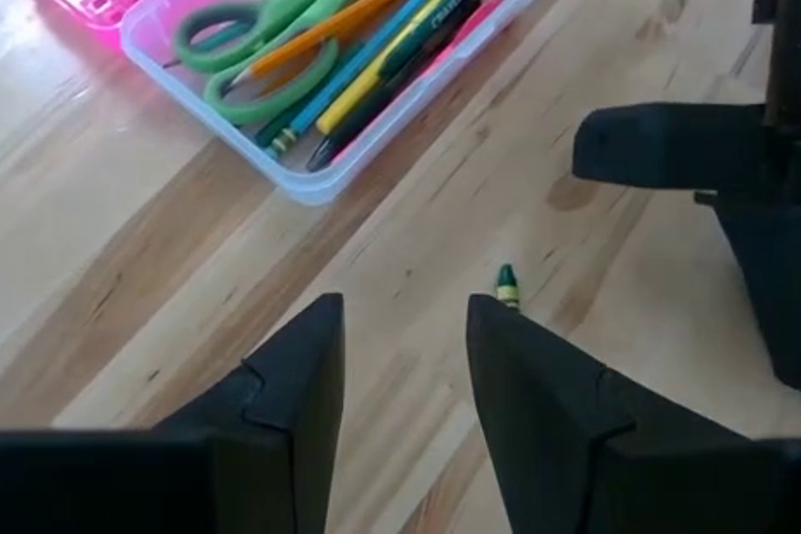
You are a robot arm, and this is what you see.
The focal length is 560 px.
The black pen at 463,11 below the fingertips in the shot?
No.

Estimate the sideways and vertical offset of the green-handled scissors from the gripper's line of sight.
5.6 cm to the left, then 5.7 cm up.

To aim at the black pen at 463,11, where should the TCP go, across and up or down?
4.3 cm to the right, then 6.1 cm up.

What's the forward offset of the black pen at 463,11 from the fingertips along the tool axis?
22.2 cm.

